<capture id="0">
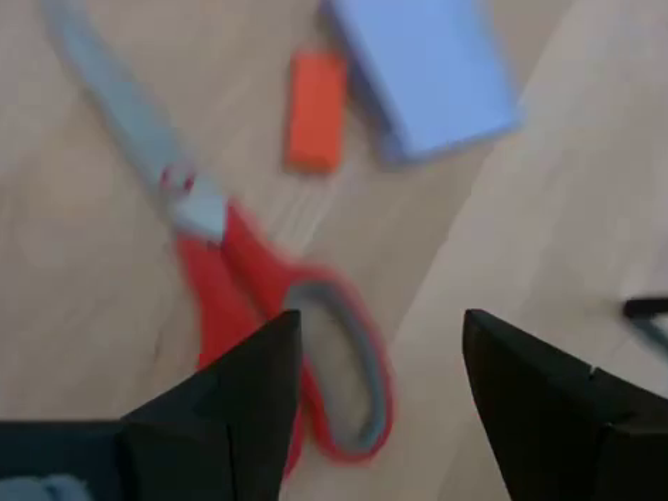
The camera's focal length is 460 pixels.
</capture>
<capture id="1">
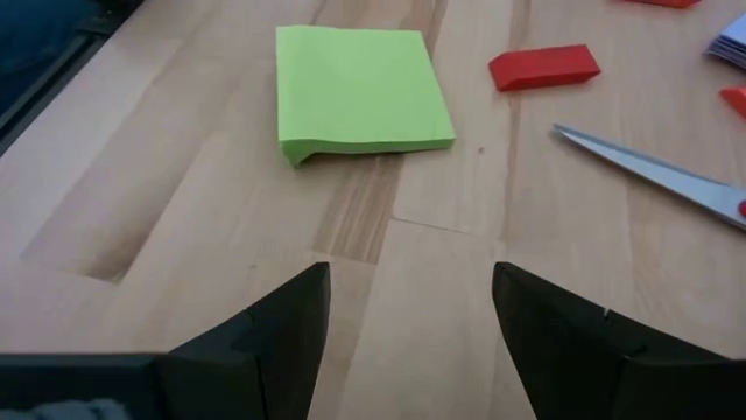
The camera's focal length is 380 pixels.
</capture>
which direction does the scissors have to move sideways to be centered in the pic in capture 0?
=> right
